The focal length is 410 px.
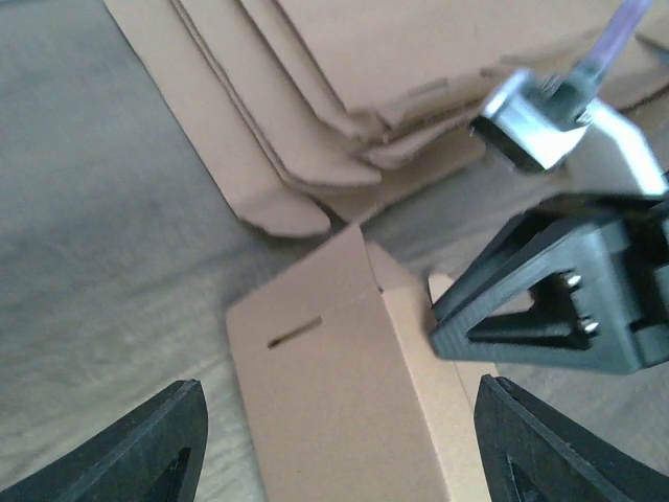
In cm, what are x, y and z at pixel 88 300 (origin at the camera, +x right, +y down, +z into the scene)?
(-17.5, 3.2, 28.3)

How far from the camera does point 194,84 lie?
0.359 meters

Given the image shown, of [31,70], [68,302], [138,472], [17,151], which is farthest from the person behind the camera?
[31,70]

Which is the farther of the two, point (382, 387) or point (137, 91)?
point (137, 91)

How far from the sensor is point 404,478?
0.174 meters

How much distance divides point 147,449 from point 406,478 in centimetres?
13.6

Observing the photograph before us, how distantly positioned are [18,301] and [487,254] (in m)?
0.302

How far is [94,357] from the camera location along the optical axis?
0.271 metres

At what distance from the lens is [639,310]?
16.3 centimetres

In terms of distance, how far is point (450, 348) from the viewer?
0.611 feet

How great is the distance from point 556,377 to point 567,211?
20.8 centimetres

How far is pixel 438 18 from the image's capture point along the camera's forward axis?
427mm

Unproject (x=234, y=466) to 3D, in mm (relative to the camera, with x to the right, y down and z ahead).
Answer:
(-68, 138, 264)

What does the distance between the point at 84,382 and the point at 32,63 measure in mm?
272

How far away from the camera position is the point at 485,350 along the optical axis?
0.183 m

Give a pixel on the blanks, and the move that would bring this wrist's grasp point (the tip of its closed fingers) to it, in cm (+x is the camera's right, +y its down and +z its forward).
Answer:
(345,93), offset (0.5, -17.9, 27.1)

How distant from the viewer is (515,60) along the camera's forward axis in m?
0.418
